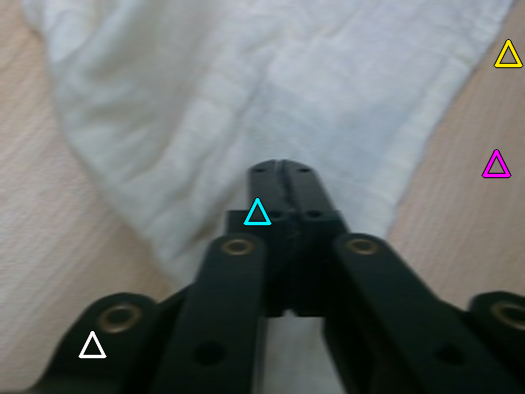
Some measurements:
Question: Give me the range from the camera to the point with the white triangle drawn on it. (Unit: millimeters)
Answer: 53

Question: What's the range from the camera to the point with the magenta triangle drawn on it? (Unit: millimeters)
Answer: 132

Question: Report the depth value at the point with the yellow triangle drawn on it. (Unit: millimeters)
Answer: 145

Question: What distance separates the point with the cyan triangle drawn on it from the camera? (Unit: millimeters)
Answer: 81

